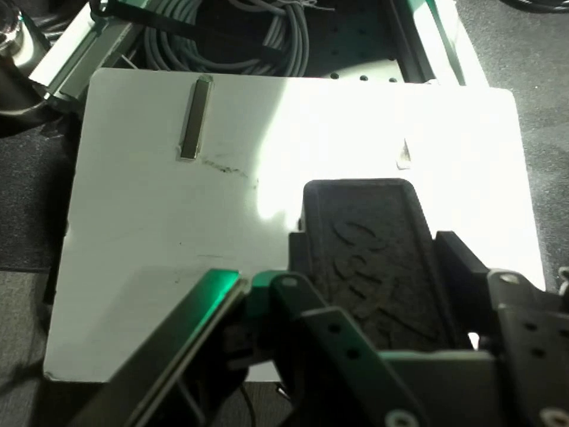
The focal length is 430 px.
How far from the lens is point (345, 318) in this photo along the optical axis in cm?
9.8

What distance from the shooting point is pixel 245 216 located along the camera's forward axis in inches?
11.09

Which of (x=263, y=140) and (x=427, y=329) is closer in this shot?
(x=427, y=329)

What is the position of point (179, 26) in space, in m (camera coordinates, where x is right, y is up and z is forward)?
(-0.080, 0.143, 0.336)

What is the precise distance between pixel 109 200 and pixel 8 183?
113mm

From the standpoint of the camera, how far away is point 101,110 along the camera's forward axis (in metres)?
0.298

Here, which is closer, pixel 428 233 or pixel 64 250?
pixel 428 233

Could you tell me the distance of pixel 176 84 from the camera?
0.307m

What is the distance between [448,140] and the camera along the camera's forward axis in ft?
0.988

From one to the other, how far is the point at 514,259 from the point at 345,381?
24.4cm

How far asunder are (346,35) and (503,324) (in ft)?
1.118

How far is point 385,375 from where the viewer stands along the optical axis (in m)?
0.078

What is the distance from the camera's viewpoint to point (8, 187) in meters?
0.335

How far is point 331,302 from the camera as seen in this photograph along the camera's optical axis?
14.2 centimetres

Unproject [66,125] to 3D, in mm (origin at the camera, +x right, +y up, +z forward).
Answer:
(-174, 70, 354)

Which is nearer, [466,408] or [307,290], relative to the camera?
[466,408]

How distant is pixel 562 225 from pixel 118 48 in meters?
0.378

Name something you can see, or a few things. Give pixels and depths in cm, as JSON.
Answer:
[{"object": "panel", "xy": [140, 220], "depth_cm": 27.8}, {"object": "dark rectangular block", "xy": [368, 216], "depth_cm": 16.7}]
